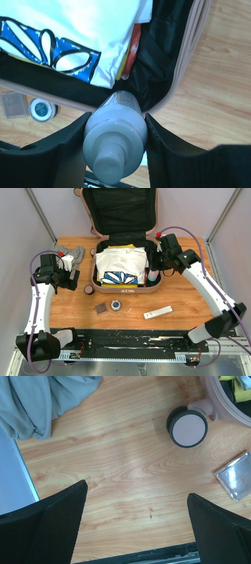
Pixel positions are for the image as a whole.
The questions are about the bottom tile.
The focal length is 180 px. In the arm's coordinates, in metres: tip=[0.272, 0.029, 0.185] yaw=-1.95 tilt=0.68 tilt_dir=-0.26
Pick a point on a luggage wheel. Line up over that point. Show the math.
Luggage wheel: pixel (187, 427)
Going straight down, the gripper lands at: (147, 463)
Error right in the picture ≈ 0.059 m
Error up in the picture ≈ 0.061 m
Picture right, in the arm's axes = (cos(yaw), sin(yaw)) = (cos(-1.95), sin(-1.95)) = (-0.370, -0.929)
Picture up, in the arm's axes = (-sin(yaw), cos(yaw)) = (0.929, -0.370)
Move = error right × picture right + error up × picture up = 0.059 × (-0.370, -0.929) + 0.061 × (0.929, -0.370) = (0.035, -0.077) m
Target = tip + move = (0.272, 0.029) + (0.035, -0.077) = (0.307, -0.048) m
Distance to move = √(0.035² + (-0.077)²) = 0.085 m
Already lined up (within 0.02 m)? 0.085 ≥ 0.02, so no
